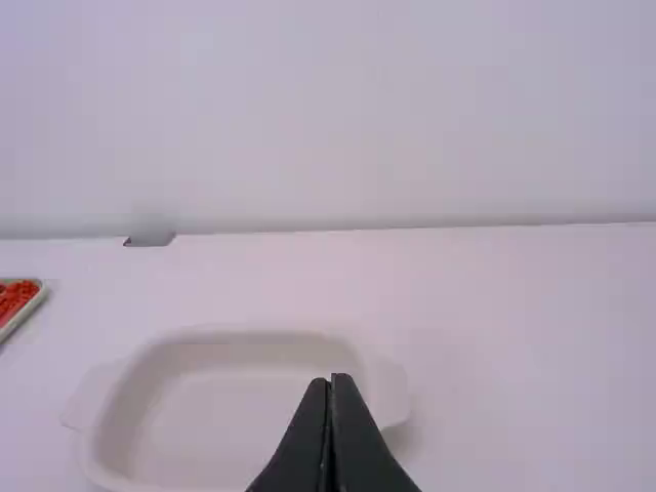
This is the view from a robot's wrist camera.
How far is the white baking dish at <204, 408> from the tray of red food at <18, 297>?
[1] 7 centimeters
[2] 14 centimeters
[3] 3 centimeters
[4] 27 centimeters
4
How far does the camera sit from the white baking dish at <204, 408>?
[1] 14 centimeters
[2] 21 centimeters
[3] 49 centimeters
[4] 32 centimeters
4
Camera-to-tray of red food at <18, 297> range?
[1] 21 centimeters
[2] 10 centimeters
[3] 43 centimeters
3
